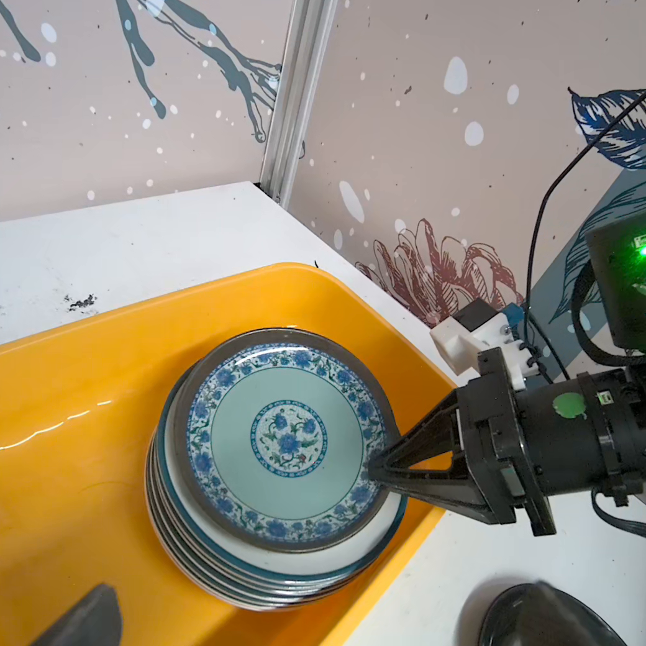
Input: For the next grasp on the blue-green patterned plate at (x=282, y=439), shift left or shift right?
Output: left
Input: How far in the gripper's pointing direction does the blue-green patterned plate at (x=282, y=439) lie beyond the fingertips?
Output: about 18.2 cm
